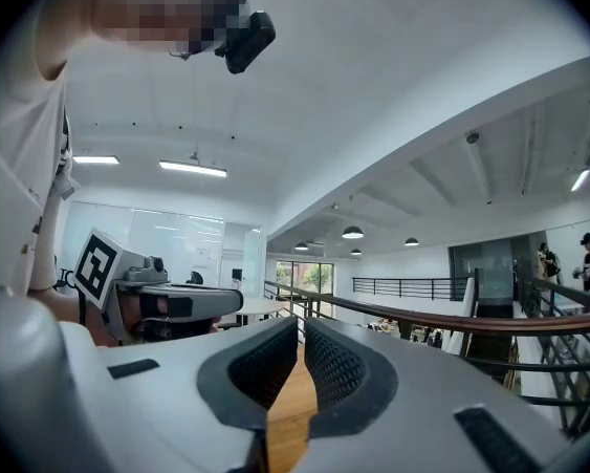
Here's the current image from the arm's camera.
From the viewpoint of this photo, the spot at (262, 201) is 4.2 m away.
From the lens, the spot at (322, 124) is about 2.2 m away.
Measured in 3D, the distance from the spot at (322, 124) to the spot at (285, 241) is 5.7 m.
Of the spot at (367, 267) and the spot at (407, 173), the one with the larger depth is the spot at (367, 267).
From the viewpoint of this photo, the spot at (252, 223) is 4.0 m away.
Of the spot at (285, 241) and the spot at (201, 164), the one nearer the lens is the spot at (201, 164).
The distance separating the spot at (252, 223) and the spot at (262, 201) is roughly 0.7 m.
